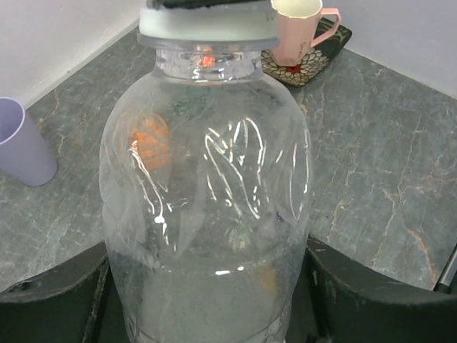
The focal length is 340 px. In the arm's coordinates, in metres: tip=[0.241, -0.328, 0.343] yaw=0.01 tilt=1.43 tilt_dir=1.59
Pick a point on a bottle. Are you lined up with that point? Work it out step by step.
Bottle: at (205, 154)
Where the gripper would land if lowered vertically: (212, 221)
Gap right in the picture ≈ 0.003 m
Gap up in the picture ≈ -0.015 m (measured parallel to the ground, though from here the point appears above the landing spot)
Picture right, in the arm's axes = (cos(yaw), sin(yaw)) = (cos(0.01), sin(0.01)) = (1.000, 0.010)
Picture up, in the arm's axes = (-sin(yaw), cos(yaw)) = (-0.010, 1.000)
Move = gap right × picture right + gap up × picture up = 0.003 × (1.000, 0.010) + (-0.015) × (-0.010, 1.000) = (0.003, -0.015) m
Target = tip + move = (0.241, -0.328) + (0.003, -0.015) = (0.244, -0.343) m
Distance to move = √(0.003² + (-0.015)²) = 0.015 m
Lined up (within 0.02 m)? 0.015 < 0.02, so yes
